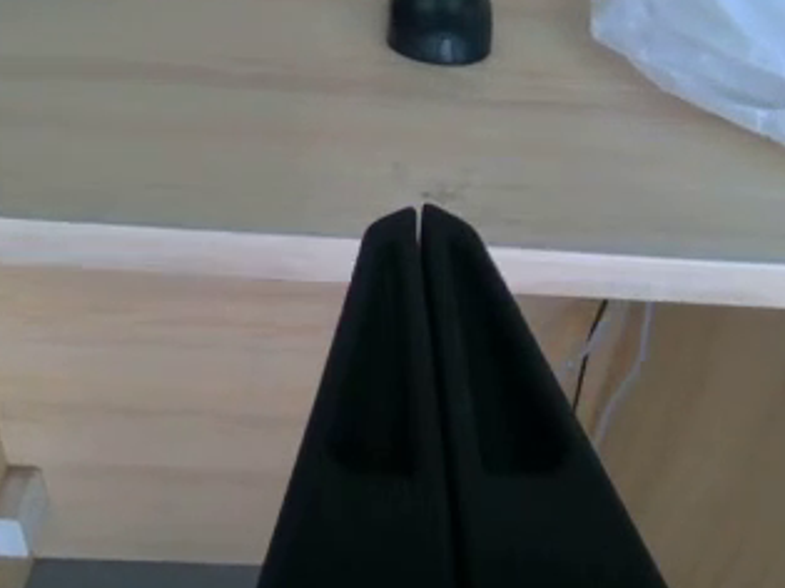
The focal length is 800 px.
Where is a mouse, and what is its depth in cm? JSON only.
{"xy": [442, 13], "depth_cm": 38.2}
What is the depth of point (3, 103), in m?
0.31
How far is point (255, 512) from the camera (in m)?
1.12
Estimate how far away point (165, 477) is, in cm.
107.7
